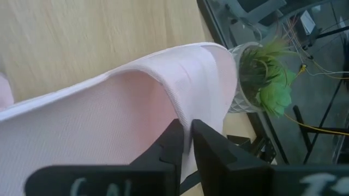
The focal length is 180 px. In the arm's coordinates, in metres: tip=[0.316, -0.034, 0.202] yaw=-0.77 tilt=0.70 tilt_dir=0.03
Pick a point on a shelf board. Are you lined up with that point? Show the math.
Shelf board: at (82, 32)
Going straight down, the gripper lands at: (146, 124)
Error right in the picture ~ -0.060 m
Error up in the picture ~ 0.077 m
Picture right, in the arm's axes = (cos(yaw), sin(yaw)) = (cos(-0.77), sin(-0.77)) = (0.718, -0.696)
Picture up, in the arm's axes = (-sin(yaw), cos(yaw)) = (0.696, 0.718)
Move = error right * picture right + error up * picture up = -0.060 * (0.718, -0.696) + 0.077 * (0.696, 0.718) = (0.011, 0.097) m
Target = tip + move = (0.316, -0.034) + (0.011, 0.097) = (0.327, 0.063) m
Length of the move = sqrt(0.011**2 + 0.097**2) = 0.098 m
Lined up (within 0.02 m)? 0.098 >= 0.02, so no
